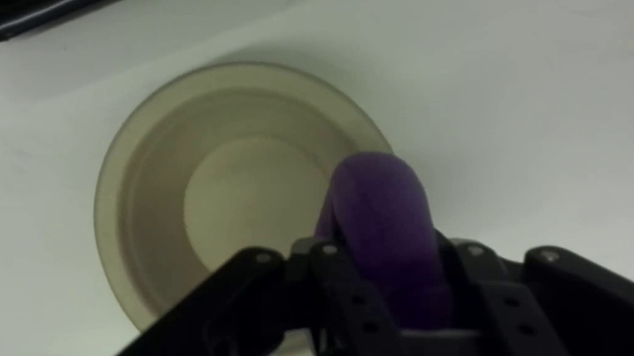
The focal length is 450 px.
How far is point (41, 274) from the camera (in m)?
0.281
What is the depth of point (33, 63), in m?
0.270
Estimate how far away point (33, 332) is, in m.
0.286
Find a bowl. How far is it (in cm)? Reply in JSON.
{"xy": [229, 146], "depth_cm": 24.8}
